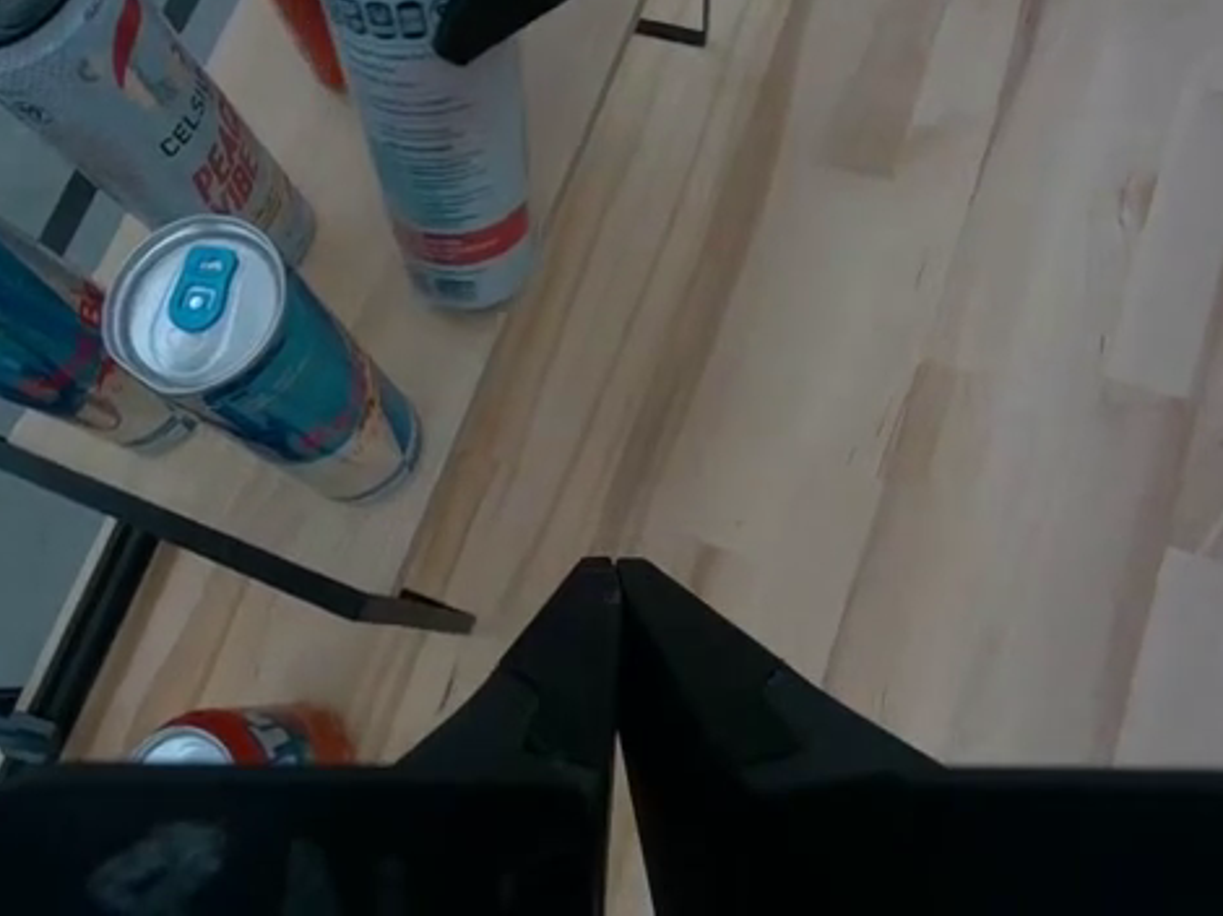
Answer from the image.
Prompt: With y pointing up, when moving the mouse from the blue Red Bull can @ [222, 331] to the white can @ [443, 113], is the vertical offset positive or negative?
A. negative B. positive
Response: B

Prompt: If you stuck a marker halfway between the white can @ [443, 113] and the silver can @ [61, 42], which side of the marker would the silver can @ [61, 42] be on, left or right?
A. left B. right
Response: A

Prompt: If one sentence says the blue Red Bull can @ [222, 331] is not left of centre and another says the blue Red Bull can @ [222, 331] is not right of centre, which sentence is wrong, the second or the first?
A. the second B. the first
Response: B

Prompt: Would pulling the blue Red Bull can @ [222, 331] toward the white can @ [443, 113] mean dragging it to the left in the image?
A. yes B. no
Response: B

